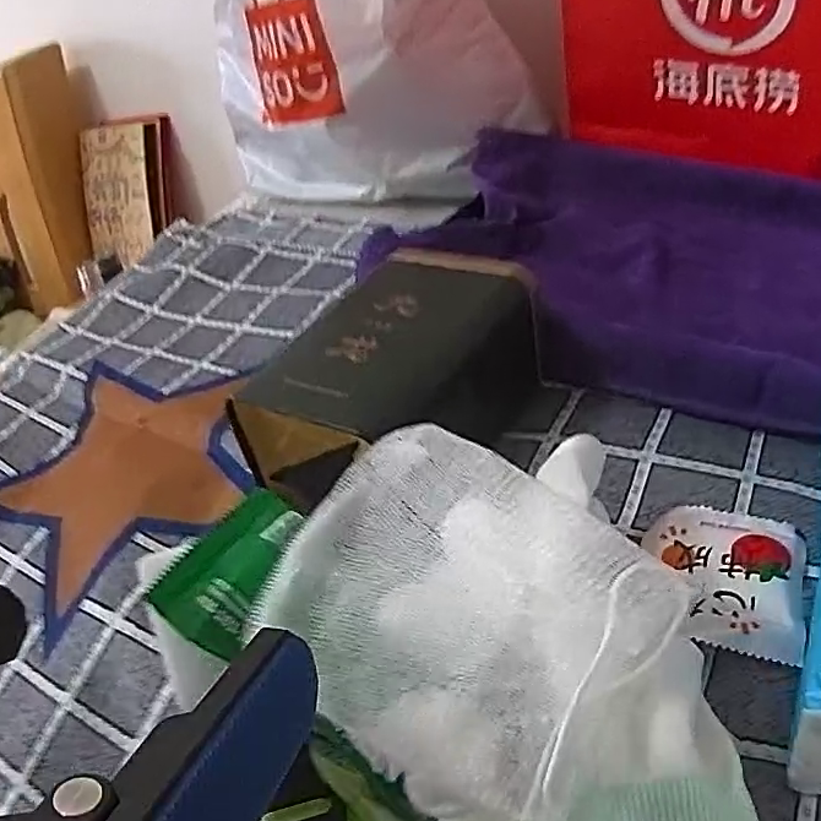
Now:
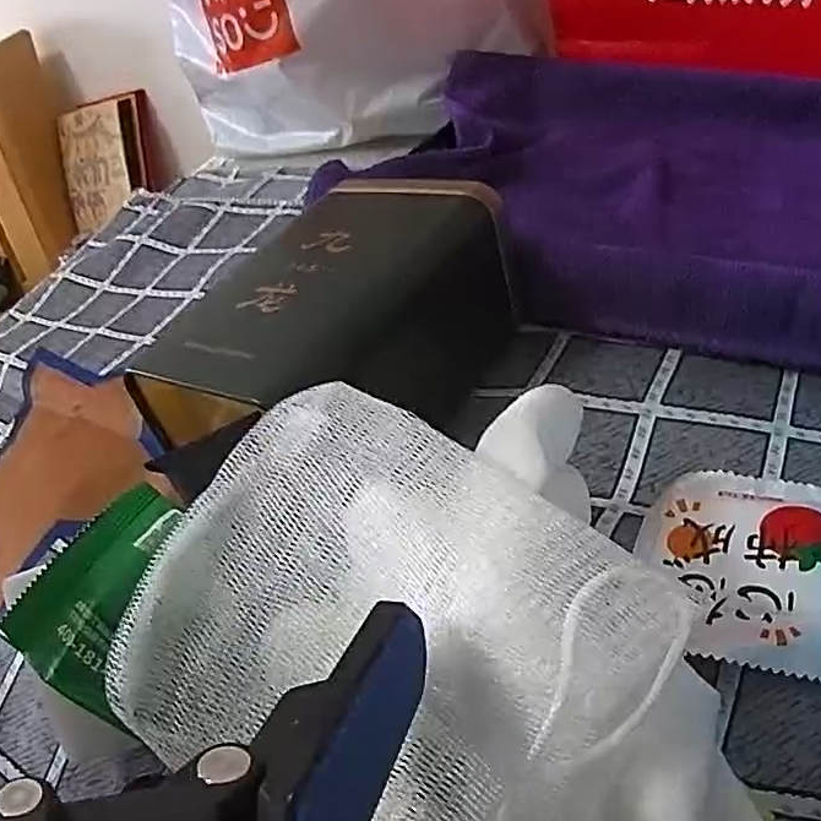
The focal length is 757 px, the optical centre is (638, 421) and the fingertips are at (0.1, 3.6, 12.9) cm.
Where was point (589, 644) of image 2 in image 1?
[625, 611]
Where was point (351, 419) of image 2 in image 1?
[443, 452]
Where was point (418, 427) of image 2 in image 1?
[498, 461]
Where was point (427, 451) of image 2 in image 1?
[504, 479]
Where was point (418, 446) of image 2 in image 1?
[498, 475]
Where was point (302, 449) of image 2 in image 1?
[405, 471]
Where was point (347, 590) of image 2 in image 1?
[445, 573]
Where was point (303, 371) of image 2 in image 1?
[390, 411]
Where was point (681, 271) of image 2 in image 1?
[680, 349]
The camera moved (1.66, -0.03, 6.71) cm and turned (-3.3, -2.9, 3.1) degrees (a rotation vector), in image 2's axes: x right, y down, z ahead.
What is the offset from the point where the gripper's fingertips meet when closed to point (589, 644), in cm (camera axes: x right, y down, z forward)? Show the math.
Same point in image 1: (625, 611)
Lens distortion: small
Without the rotation = (625, 611) rotated by (3.3, 2.9, -3.1) degrees = (672, 565)
Disparity in x = 672 - 589 = 83 px
Pixels from centre = 672 - 638 = 34 px
Depth = (focal length × move right - pixels from centre × move ahead) / disparity = (757 × 1.66 - 34 × 6.71) / 83 = (1256.62 - 228.14) / 83 = 1028.48 / 83 = 12.4 cm
Right of the camera = (x - centre x) × depth / focal length = (589 - 638) × 12.4 / 757 = -0.8 cm
Down from the camera = (y - centre y) × depth / focal length = (644 - 421) × 12.4 / 757 = 3.7 cm
Offset = (right, down, depth) - fingertips = (-0.8, 3.7, 12.4) - (0.1, 3.6, 12.9) = (-0.9, 0.1, -0.5) cm
Between the fingers? yes
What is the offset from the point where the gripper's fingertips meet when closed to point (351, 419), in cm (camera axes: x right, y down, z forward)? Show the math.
Same point in image 1: (443, 452)
Lens distortion: too large to triangulate
Depth by eye ≈ 15.6 cm
Right of the camera ≈ -6.3 cm
Down from the camera ≈ 0.0 cm
Offset = (right, down, depth) - fingertips = (-6.3, 0.0, 15.6) - (0.1, 3.6, 12.9) = (-6.4, -3.6, 2.7) cm
Between the fingers? no
